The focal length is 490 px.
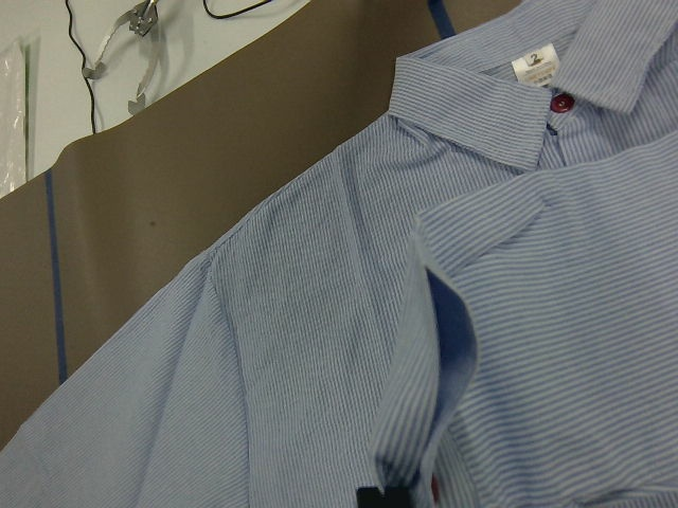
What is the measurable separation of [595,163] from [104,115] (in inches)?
23.62

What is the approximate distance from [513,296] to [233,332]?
200 millimetres

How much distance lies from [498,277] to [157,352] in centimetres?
26.8

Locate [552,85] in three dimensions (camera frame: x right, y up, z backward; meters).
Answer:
(0.127, 0.100, -0.293)

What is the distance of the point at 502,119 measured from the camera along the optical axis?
30.7 cm

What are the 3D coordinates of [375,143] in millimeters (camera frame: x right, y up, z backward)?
(25, 77, -346)

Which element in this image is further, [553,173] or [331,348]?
[331,348]

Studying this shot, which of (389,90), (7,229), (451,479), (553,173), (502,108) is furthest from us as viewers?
(7,229)

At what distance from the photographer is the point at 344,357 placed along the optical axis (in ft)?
1.046

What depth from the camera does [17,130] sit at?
0.708m

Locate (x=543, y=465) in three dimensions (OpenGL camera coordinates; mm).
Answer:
(103, -107, -246)

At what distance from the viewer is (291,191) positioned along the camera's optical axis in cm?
36.7

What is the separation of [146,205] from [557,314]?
13.35 inches

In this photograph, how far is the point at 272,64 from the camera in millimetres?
403

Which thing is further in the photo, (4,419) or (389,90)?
(4,419)

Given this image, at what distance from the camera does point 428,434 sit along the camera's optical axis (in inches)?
6.70

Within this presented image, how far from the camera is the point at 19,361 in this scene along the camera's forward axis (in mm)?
454

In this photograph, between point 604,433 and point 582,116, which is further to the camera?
point 582,116

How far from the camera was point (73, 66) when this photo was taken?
27.28 inches

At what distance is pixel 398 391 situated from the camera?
17.3 centimetres

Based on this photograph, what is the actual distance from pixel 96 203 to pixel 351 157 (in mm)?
258

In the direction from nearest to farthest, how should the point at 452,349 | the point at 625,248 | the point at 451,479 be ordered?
1. the point at 452,349
2. the point at 451,479
3. the point at 625,248

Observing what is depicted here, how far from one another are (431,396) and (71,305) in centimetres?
38.5
